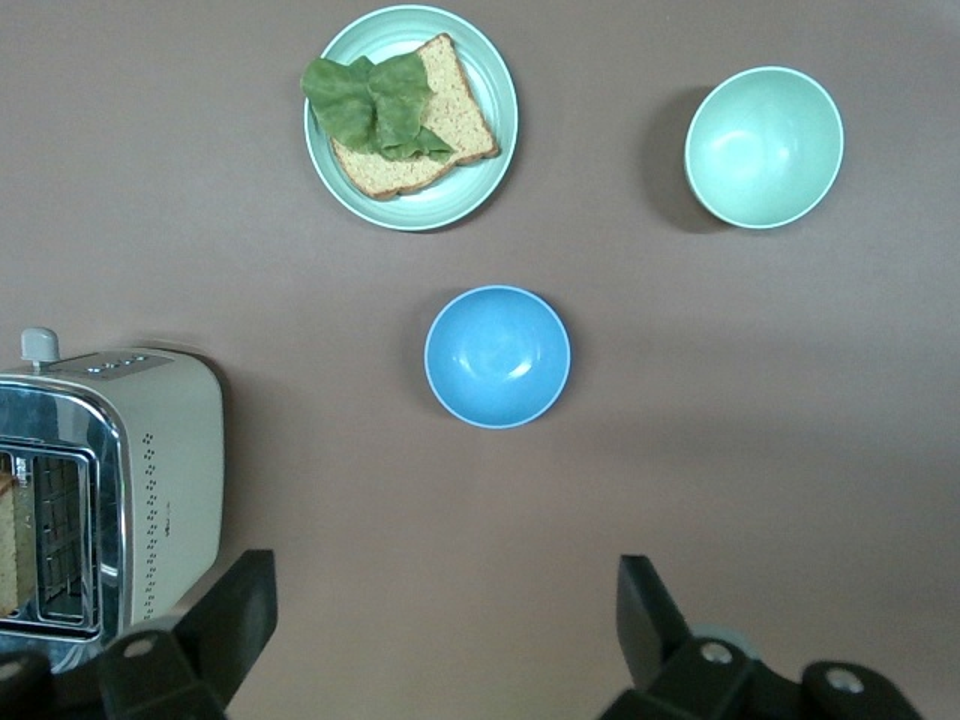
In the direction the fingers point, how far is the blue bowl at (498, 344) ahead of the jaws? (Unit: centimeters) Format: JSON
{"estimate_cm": 42.6}

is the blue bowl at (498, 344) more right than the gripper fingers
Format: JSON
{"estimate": true}

